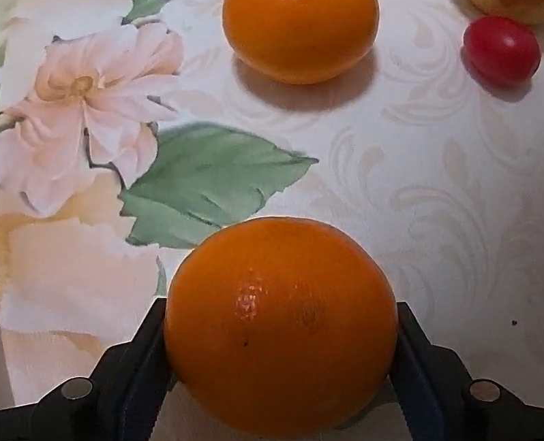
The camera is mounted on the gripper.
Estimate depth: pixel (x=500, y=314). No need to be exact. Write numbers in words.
Twelve centimetres
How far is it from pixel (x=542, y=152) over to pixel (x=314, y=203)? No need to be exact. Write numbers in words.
Ten centimetres
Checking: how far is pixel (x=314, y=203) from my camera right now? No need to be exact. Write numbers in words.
Fourteen centimetres
